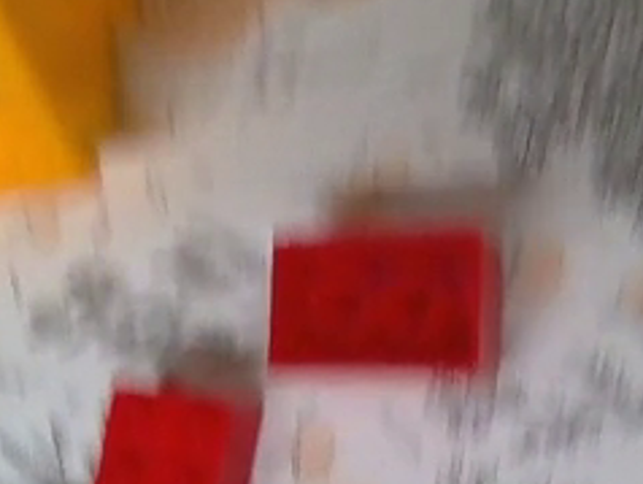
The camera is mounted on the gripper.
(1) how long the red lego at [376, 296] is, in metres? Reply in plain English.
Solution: It's about 0.050 metres long.
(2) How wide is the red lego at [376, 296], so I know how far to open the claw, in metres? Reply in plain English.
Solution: The red lego at [376, 296]: about 0.030 metres.
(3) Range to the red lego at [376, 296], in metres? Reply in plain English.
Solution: The depth is 0.227 metres.
